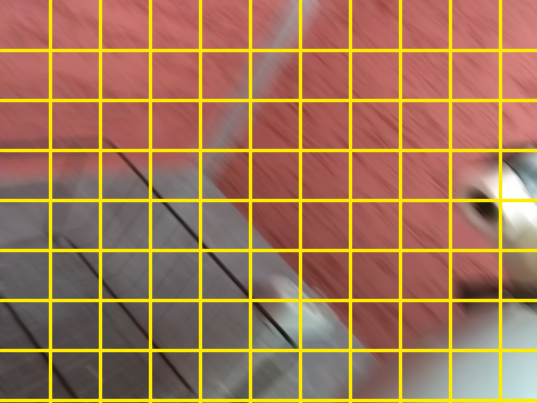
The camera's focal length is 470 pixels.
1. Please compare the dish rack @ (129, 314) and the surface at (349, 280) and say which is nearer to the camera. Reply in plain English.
Of the dish rack @ (129, 314) and the surface at (349, 280), nearest the camera position is the dish rack @ (129, 314).
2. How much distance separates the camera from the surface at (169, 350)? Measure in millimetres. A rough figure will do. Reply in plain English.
The camera is separated from the surface at (169, 350) by 573 millimetres.
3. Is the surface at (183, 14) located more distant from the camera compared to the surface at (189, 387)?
Yes.
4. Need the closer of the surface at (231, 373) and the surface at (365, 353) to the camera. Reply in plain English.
Out of the surface at (231, 373) and the surface at (365, 353), closest to the camera is the surface at (231, 373).
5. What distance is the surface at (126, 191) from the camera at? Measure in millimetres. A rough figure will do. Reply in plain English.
The camera depth at the surface at (126, 191) is 763 millimetres.
